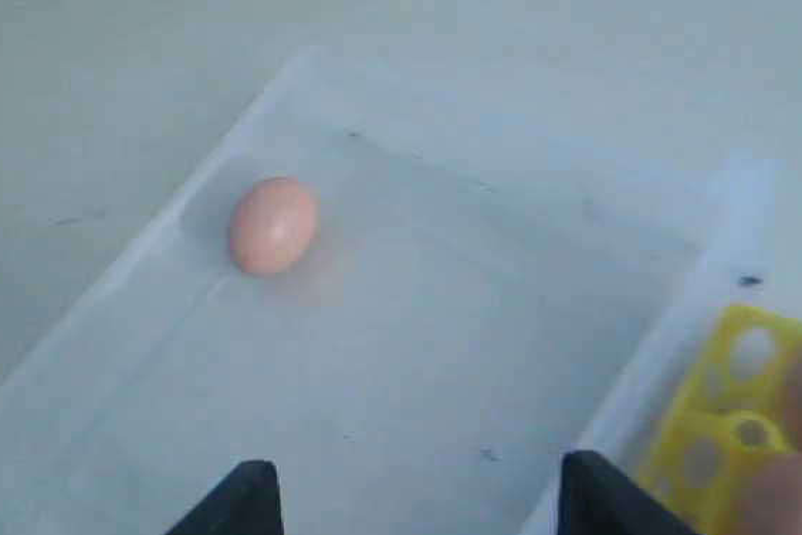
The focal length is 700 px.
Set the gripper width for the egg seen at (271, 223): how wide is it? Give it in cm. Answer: About 4.4 cm.
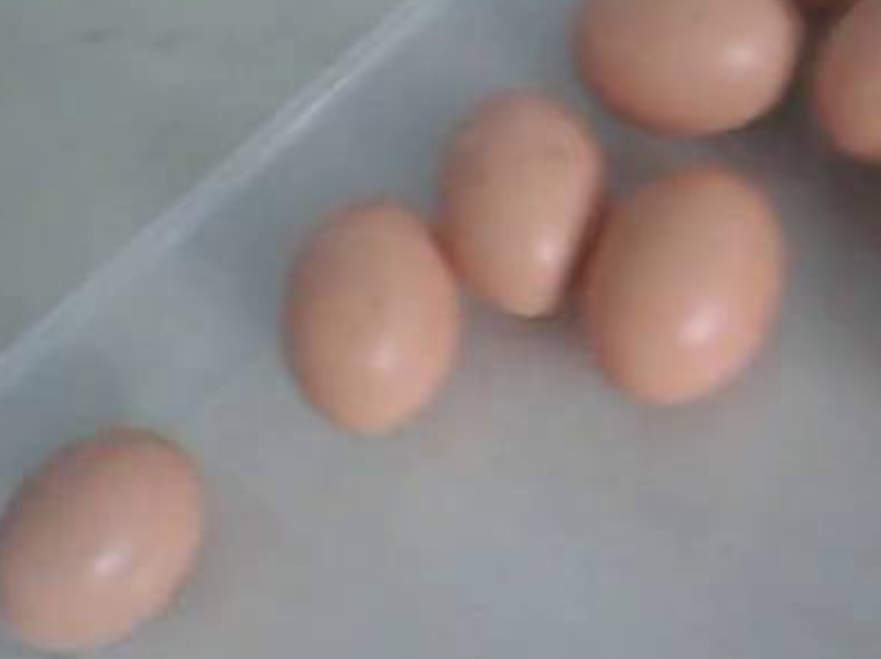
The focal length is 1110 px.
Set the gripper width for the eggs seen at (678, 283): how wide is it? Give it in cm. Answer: About 4.6 cm.
